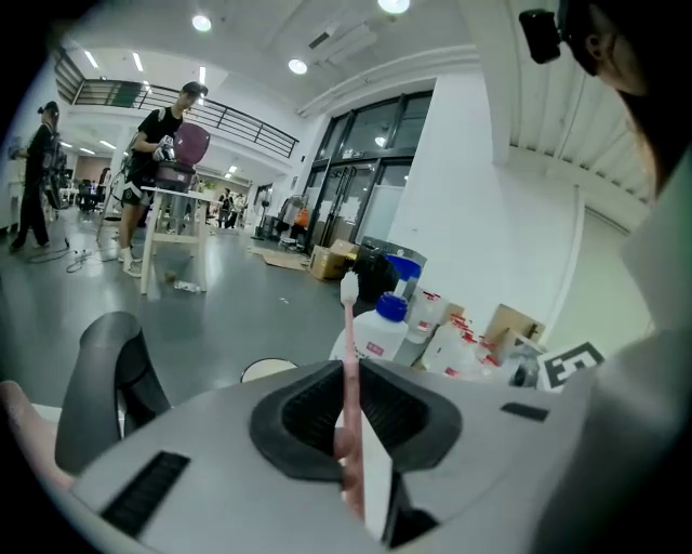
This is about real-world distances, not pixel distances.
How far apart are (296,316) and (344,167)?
3.711 m

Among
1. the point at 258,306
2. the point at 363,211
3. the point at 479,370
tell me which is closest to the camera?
the point at 479,370

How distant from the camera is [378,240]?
5.197 ft

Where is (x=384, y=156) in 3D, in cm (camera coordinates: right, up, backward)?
(71.3, 237.3, -271.1)

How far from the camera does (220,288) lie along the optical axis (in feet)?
4.183

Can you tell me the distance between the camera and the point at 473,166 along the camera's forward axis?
62.09 inches

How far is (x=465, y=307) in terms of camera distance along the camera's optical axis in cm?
170.1

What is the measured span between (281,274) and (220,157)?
17.396 feet

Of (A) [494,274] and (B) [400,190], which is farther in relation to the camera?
(B) [400,190]

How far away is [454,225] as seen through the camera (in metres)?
1.800

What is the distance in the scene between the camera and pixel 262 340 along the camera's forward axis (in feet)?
3.057

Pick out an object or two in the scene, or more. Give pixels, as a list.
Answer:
- pink toothbrush (349,358)

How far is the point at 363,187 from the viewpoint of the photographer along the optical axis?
3148 mm

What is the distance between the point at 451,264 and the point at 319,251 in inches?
75.33

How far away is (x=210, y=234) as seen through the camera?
312.1 centimetres

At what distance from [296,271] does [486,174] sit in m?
3.044

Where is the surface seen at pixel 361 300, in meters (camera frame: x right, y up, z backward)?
(0.144, -0.235, -1.679)

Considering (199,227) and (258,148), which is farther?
(258,148)
